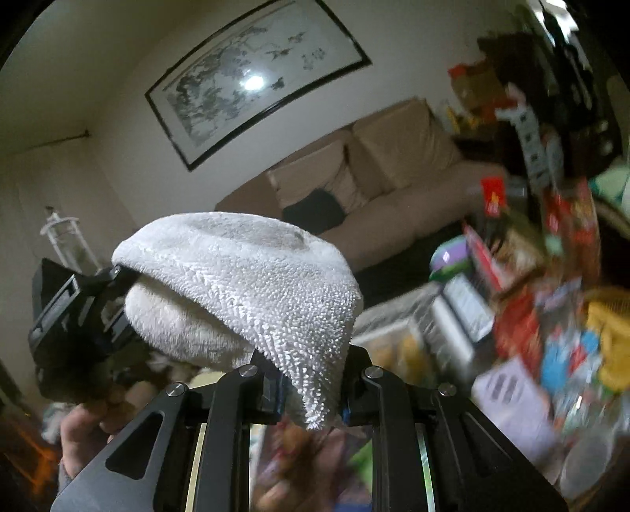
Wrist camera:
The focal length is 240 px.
### what depth is the surface at column 502, row 189 at
Round it.
about 36 centimetres

### If you stretched a string from the surface at column 411, row 100 straight to the surface at column 278, row 181, how long would it be? Round it.
about 104 centimetres

### Estimate the extra distance from the camera to the surface at column 411, row 100 compared with the surface at column 398, row 300. Round it.
about 59 centimetres

### Which is the far one, the surface at column 366, row 134 or the surface at column 377, row 247?
the surface at column 366, row 134

